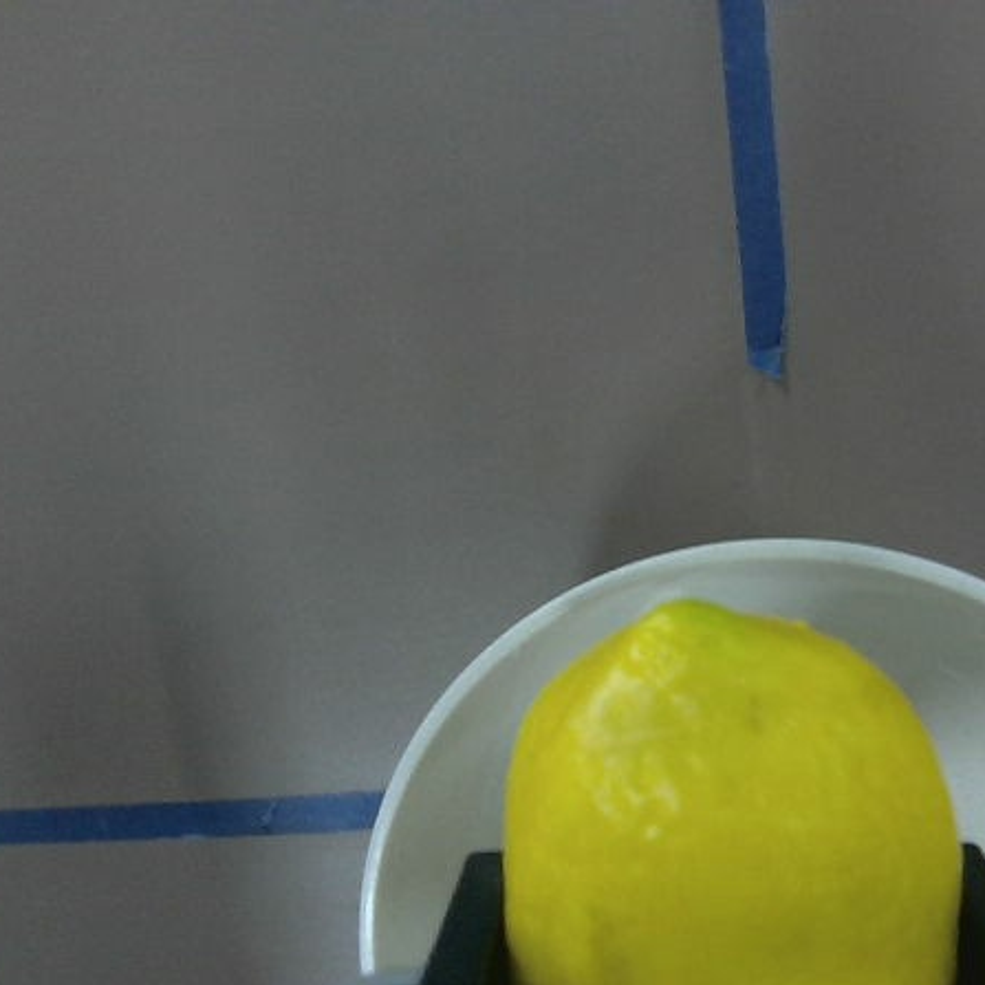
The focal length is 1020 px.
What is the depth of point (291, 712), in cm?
25.4
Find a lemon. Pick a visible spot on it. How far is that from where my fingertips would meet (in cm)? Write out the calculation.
Where the fingertips would meet: pixel (719, 900), depth ≈ 16.0 cm
Lemon: pixel (734, 860), depth ≈ 12.1 cm
Ahead = object depth − fingertip depth = 12.1 − 16.0 = -3.9 cm
Right of the fingertips ≈ -0.1 cm
Down from the fingertips ≈ -1.9 cm
Distance = √(ahead² + right² + down²) = √((-3.9)² + (-0.1)² + (-1.9)²) = 4.3 cm
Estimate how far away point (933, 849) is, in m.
0.134
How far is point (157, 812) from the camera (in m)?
0.264
